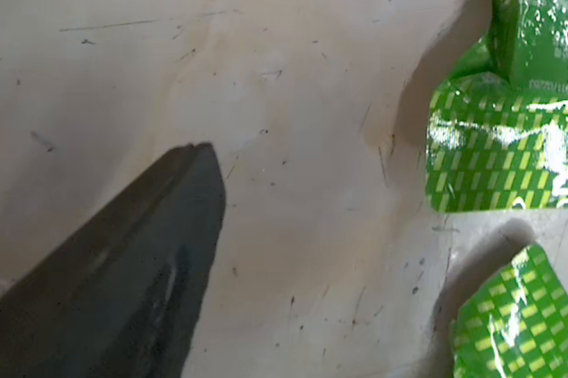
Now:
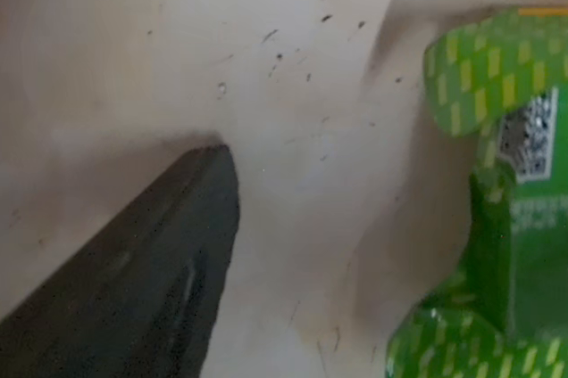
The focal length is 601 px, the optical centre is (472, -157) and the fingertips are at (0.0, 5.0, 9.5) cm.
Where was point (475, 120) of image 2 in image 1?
out of view
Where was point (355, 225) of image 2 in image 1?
[411, 54]
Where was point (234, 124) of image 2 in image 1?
out of view
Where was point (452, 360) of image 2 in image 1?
[481, 108]
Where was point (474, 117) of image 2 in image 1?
out of view
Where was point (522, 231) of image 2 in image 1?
[525, 6]
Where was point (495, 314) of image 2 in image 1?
[504, 72]
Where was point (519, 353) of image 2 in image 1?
[519, 97]
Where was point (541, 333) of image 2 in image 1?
[533, 84]
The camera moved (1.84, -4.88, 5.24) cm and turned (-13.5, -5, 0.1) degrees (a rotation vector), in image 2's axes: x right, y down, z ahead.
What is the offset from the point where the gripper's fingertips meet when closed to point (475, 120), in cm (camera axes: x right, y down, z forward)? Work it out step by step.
In image 1: out of view, so can't triangulate
Estimated depth ≈ 8.3 cm
Right of the camera ≈ 0.0 cm
Down from the camera ≈ 3.6 cm
From the fingertips = (right, down, depth) − fingertips = (0.0, 3.6, 8.3) − (0.0, 5.0, 9.5) = (0.0, -1.4, -1.2) cm
Would the fingertips close on that exact spot? no
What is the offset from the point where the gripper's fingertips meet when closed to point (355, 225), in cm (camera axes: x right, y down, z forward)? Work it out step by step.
In image 1: (411, 54)
Lens distortion: small
Without the rotation = (411, 54) rotated by (13.5, 5, -0.1) degrees = (466, -96)
Disparity in y = -96 − 225 = -321 px
Pixels from centre = -96 − (-157) = 61 px
Depth = (focal length × move down − pixels from centre × move ahead) / disparity = (601 × (-4.88) − 61 × 5.24) / (-321) = (-2932.88 − 319.64) / (-321) = -3252.52 / (-321) = 10.1 cm
Right of the camera ≈ -2.0 cm
Down from the camera ≈ 6.0 cm
From the fingertips = (right, down, depth) − fingertips = (-2.0, 6.0, 10.1) − (0.0, 5.0, 9.5) = (-2.0, 1.0, 0.6) cm
Would the fingertips close on that exact spot? maybe
